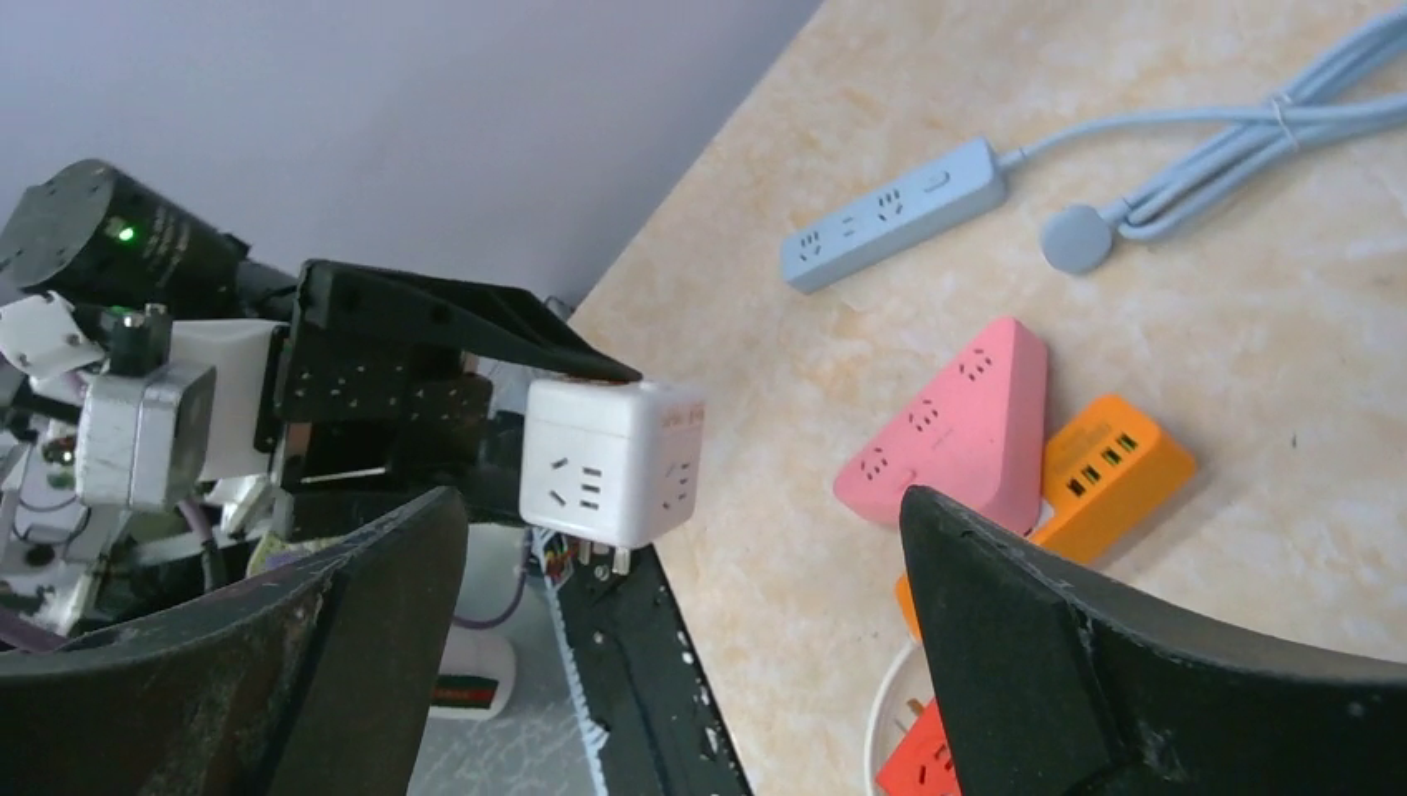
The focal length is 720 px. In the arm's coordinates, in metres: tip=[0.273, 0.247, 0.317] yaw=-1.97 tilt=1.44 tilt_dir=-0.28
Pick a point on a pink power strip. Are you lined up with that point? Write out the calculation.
Pink power strip: pixel (959, 443)
Going straight down, the gripper lands at: (1104, 683)
Gap right in the image ≈ -0.028 m
Gap up in the image ≈ 0.118 m
Image right, in the arm's axes = (cos(yaw), sin(yaw)) = (cos(-1.97), sin(-1.97)) = (-0.389, -0.921)
Image up, in the arm's axes = (-sin(yaw), cos(yaw)) = (0.921, -0.389)
Move = gap right · image right + gap up · image up = -0.028 · (-0.389, -0.921) + 0.118 · (0.921, -0.389) = (0.120, -0.020) m
Target = tip + move = (0.273, 0.247) + (0.120, -0.020) = (0.393, 0.227) m
Length of the move = √(0.120² + (-0.020)²) = 0.122 m
Lined up (within 0.02 m)? 0.122 ≥ 0.02, so no
